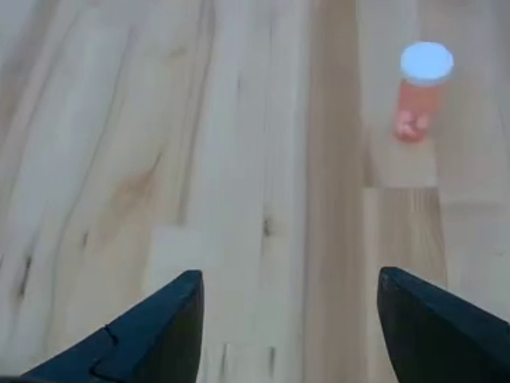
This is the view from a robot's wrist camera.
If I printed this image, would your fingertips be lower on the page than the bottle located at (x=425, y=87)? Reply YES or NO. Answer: YES.
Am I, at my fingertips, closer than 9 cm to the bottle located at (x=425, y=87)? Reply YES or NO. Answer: NO.
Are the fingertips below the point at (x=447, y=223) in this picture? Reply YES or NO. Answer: YES.
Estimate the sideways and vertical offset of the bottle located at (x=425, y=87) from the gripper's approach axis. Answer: Right 8.4 cm, then up 3.5 cm.
